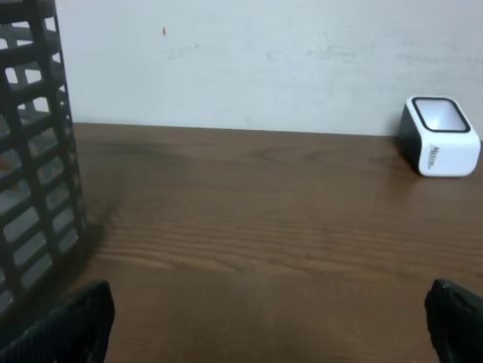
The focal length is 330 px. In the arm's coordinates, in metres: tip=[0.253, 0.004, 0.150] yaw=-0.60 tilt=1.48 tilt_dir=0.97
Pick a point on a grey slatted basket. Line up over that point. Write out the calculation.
Grey slatted basket: pixel (13, 202)
Going straight down, the gripper lands: below the image
Error right in the image ≈ -0.164 m
Error up in the image ≈ 0.111 m
Image right, in the arm's axes = (cos(yaw), sin(yaw)) = (cos(-0.60), sin(-0.60)) = (0.825, -0.565)
Image up, in the arm's axes = (-sin(yaw), cos(yaw)) = (0.565, 0.825)
Move = error right · image right + error up · image up = -0.164 · (0.825, -0.565) + 0.111 · (0.565, 0.825) = (-0.073, 0.184) m
Goal = tip + move = (0.253, 0.004) + (-0.073, 0.184) = (0.180, 0.188) m
Distance to move = √((-0.073)² + 0.184²) = 0.198 m
Already lined up (within 0.02 m)? 0.198 ≥ 0.02, so no
